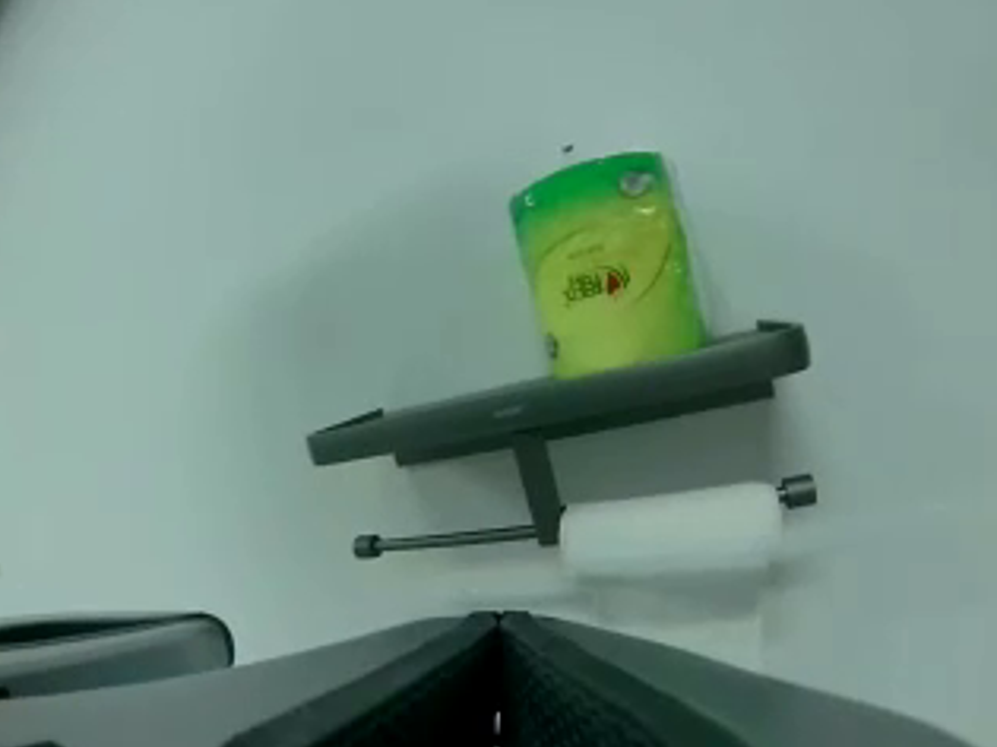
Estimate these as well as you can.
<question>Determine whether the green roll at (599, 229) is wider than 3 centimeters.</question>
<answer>Yes.</answer>
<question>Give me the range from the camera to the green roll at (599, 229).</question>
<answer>22.0 centimeters.</answer>
